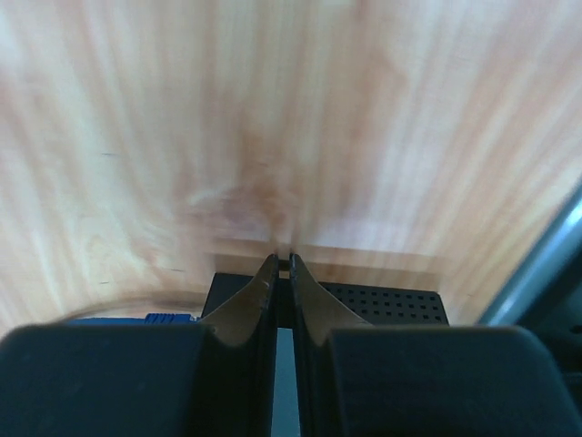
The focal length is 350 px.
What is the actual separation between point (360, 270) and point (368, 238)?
18 millimetres

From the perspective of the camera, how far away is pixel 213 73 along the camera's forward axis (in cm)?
10.2

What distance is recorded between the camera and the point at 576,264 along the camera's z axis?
12.8 centimetres

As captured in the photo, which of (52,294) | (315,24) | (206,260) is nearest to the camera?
(315,24)

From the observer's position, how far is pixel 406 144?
4.35 inches

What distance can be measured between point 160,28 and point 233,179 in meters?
0.05

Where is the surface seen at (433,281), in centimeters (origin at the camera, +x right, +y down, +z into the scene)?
(6.1, 2.7, 14.7)

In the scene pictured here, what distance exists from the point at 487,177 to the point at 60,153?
0.15 meters

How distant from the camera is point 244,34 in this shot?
0.312 feet

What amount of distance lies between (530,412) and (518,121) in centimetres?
9.9

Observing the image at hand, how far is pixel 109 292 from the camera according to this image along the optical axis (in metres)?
0.17

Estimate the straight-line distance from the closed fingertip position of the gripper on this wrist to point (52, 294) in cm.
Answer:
12.0

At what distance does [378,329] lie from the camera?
0.03 meters

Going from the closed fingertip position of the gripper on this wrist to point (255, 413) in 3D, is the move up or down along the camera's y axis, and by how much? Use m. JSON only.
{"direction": "down", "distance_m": 0.018}

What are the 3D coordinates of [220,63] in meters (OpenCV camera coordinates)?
(-0.019, -0.044, 0.100)

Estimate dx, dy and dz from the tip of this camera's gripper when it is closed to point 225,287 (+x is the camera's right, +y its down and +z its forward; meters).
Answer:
(-0.025, 0.010, 0.001)

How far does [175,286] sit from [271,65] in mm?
109

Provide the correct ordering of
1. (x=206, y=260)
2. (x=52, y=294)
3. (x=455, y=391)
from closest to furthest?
(x=455, y=391)
(x=206, y=260)
(x=52, y=294)

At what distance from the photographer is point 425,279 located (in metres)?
0.15

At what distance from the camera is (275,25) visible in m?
0.09

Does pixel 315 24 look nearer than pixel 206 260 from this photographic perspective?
Yes

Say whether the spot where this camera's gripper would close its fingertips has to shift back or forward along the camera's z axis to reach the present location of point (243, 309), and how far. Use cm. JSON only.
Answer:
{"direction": "back", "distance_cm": 6.0}

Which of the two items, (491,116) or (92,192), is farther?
(92,192)

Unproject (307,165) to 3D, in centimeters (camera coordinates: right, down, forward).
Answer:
(0.7, -1.7, 11.8)

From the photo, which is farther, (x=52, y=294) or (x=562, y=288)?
(x=52, y=294)

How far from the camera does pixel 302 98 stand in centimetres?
10.5

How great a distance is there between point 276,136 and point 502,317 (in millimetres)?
128
